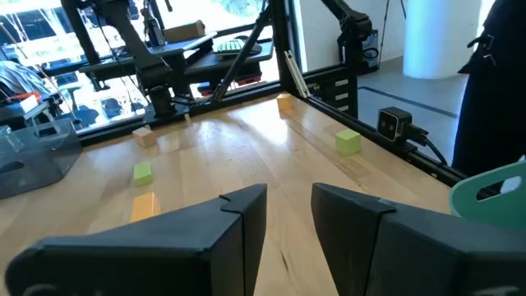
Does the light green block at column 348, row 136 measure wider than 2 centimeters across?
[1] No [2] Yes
2
